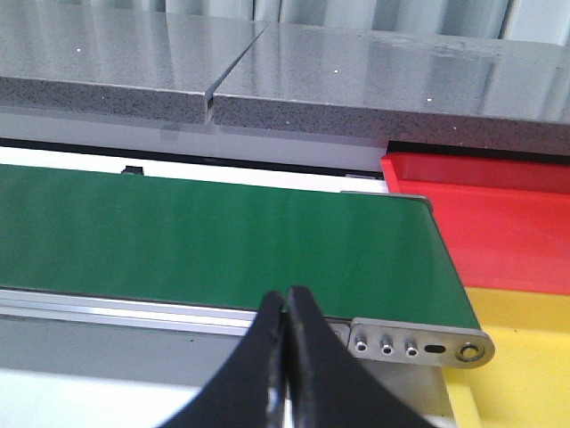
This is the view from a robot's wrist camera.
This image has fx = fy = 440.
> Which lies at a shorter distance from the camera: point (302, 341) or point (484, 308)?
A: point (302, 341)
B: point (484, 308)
A: point (302, 341)
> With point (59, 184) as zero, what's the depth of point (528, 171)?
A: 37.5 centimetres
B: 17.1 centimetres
B: 17.1 centimetres
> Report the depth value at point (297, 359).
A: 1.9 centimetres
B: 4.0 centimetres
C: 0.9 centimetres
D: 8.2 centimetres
D: 8.2 centimetres
